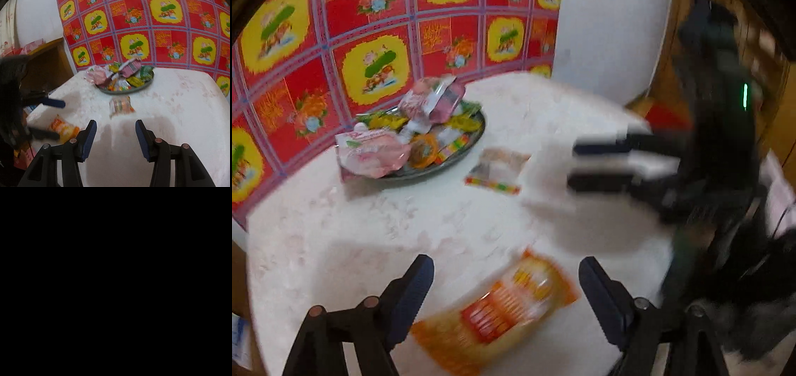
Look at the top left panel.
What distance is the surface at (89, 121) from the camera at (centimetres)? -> ~18.2cm
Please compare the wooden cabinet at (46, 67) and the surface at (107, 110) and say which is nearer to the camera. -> the surface at (107, 110)
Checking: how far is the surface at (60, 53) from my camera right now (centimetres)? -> ~46.3cm
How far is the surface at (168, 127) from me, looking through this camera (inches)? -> ~5.2in
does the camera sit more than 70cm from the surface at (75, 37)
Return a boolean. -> false
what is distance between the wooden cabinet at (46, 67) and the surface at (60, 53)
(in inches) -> ~8.7in
